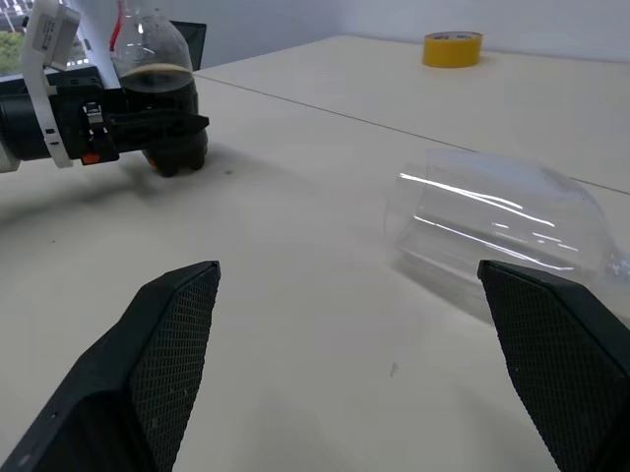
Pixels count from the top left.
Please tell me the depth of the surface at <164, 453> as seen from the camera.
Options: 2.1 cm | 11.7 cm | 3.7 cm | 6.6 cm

6.6 cm

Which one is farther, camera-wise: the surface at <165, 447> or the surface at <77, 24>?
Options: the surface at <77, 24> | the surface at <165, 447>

the surface at <77, 24>

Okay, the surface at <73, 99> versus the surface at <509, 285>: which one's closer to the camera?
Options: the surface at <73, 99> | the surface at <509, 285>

the surface at <509, 285>

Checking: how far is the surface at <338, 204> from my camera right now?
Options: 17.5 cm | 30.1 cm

30.1 cm

